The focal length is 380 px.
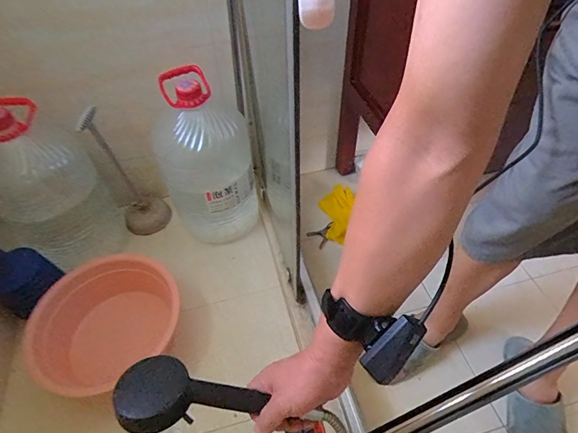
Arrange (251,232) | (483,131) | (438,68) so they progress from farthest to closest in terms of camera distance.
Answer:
(251,232), (483,131), (438,68)

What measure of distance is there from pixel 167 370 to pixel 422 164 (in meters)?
0.366

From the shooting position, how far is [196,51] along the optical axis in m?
0.965

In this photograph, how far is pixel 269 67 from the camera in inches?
41.00

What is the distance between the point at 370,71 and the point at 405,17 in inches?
5.98

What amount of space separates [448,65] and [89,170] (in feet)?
3.326

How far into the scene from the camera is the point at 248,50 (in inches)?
37.12

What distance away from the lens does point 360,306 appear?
37.8cm

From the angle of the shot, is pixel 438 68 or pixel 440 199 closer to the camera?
pixel 438 68

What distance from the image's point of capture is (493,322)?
3.331 ft

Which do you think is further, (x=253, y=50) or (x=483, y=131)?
(x=253, y=50)

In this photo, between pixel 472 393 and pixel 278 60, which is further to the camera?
pixel 278 60

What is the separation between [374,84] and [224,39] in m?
0.421

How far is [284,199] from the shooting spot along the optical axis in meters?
1.068

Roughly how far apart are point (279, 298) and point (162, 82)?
617mm

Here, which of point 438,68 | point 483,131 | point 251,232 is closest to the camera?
point 438,68

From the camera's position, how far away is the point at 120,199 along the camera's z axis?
1.186m

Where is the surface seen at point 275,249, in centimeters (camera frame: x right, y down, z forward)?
(-3.9, 9.1, 104.4)

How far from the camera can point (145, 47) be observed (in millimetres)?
903

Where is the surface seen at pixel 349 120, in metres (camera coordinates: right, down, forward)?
(0.194, -0.305, 1.200)

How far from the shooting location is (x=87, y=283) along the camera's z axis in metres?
0.964

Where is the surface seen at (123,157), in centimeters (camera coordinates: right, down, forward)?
(-48.4, -17.2, 110.2)

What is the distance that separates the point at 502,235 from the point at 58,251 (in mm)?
1037
